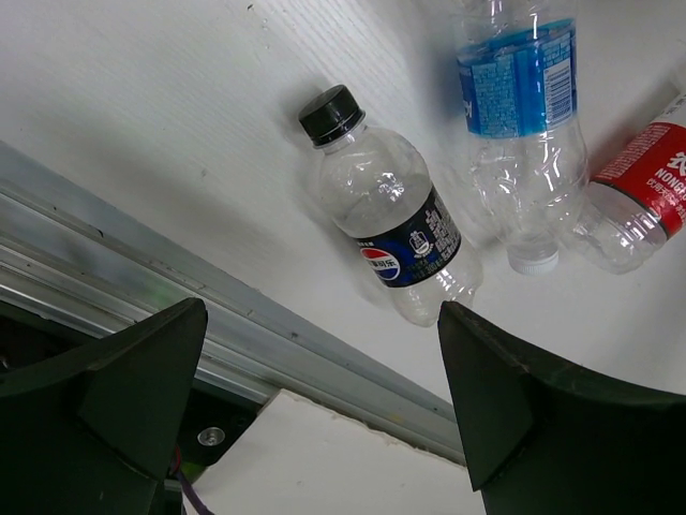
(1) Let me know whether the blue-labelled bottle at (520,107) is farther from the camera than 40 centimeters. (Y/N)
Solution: N.
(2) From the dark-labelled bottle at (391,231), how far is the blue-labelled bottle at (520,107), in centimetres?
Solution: 8.9
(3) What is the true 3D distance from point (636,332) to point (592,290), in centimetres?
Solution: 9.8
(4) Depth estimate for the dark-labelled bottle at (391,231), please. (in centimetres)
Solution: 22.7
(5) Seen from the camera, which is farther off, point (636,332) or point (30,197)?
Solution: point (636,332)
